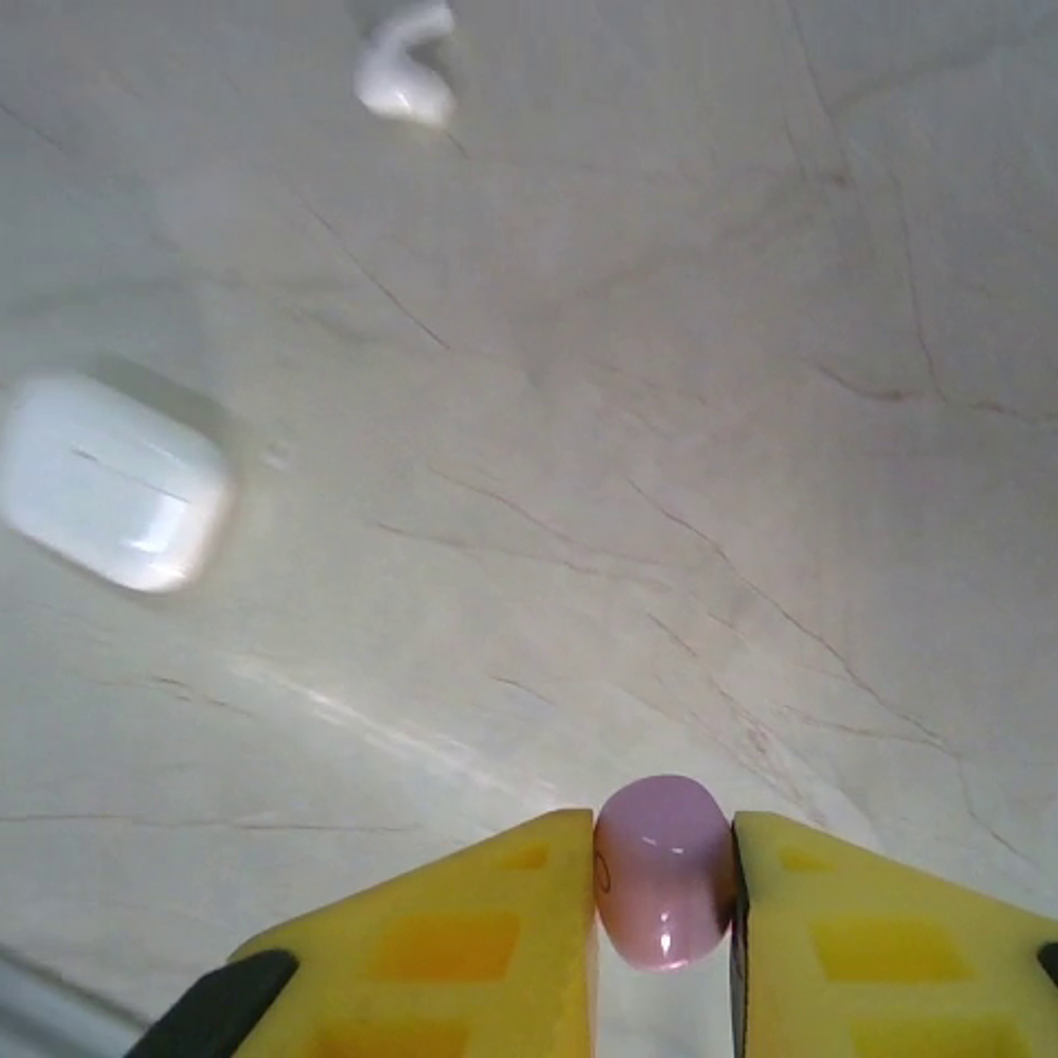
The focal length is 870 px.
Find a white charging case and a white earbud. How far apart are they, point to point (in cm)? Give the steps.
White charging case: pixel (100, 479), depth ~ 21.4 cm
White earbud: pixel (393, 87), depth ~ 21.1 cm
Offset across the image ~ 12.1 cm
Depth offset = 21.4 - 21.1 = 0.3 cm
Distance = sqrt(offset across the image**2 + depth offset**2) = sqrt(12.1**2 + 0.3**2) = 12.1 cm
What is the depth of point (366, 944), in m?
0.066
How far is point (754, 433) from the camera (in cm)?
21.5
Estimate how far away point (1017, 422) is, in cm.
20.7
